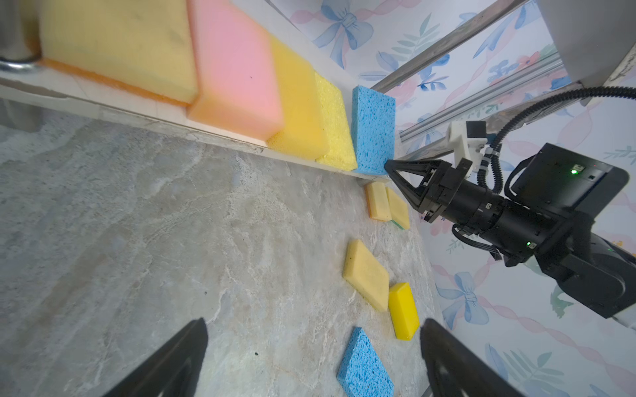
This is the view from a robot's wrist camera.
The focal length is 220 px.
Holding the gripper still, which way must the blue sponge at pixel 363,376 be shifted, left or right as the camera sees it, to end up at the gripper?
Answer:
Left
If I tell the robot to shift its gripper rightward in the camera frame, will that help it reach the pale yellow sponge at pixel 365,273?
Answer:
Yes
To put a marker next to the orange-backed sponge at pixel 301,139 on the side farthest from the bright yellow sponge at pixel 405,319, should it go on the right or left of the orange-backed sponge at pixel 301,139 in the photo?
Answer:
Left
